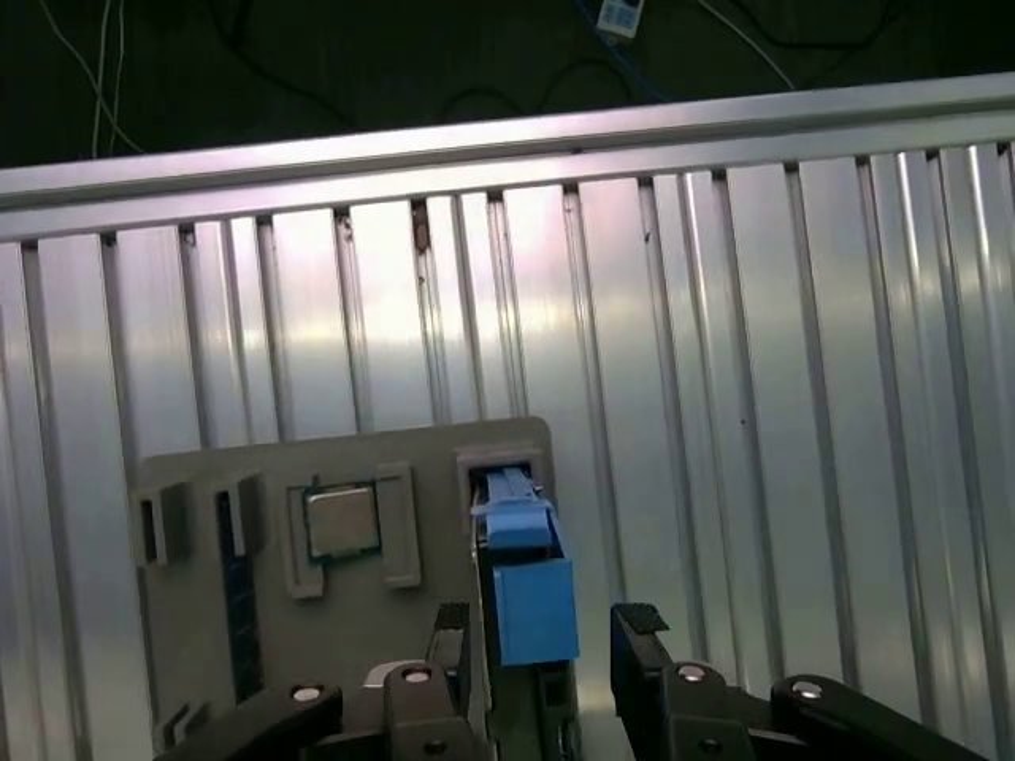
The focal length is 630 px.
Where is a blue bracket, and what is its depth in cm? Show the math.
Position in the image: (530, 563)
Endpoints: (492, 572), (568, 558)
Size in pixels = √((568 - 492)² + (572 - 558)²) = 77 px
Physical size ≈ 2.1 cm
Depth = focal length × physical size / size in pixels = 630 × 2.1 / 77 = 17.2 cm
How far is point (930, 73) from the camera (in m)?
1.211
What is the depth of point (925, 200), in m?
0.338
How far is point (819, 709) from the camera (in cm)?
10.3
